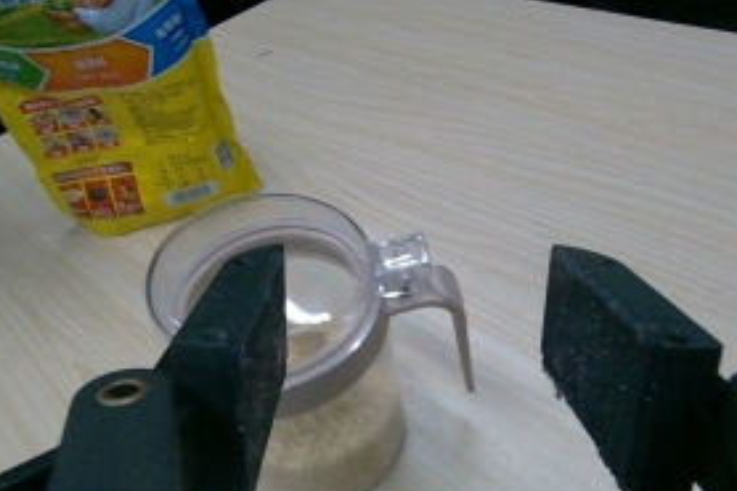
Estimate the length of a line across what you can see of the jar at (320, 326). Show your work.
Real size ~ 12.4 cm
Edge pixels: (248, 196), (394, 458)
Apparent size = sqrt((394 - 248)**2 + (458 - 196)**2) = 300 px
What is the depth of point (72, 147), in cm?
35.3
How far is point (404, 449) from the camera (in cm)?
25.3
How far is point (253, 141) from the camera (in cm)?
45.2
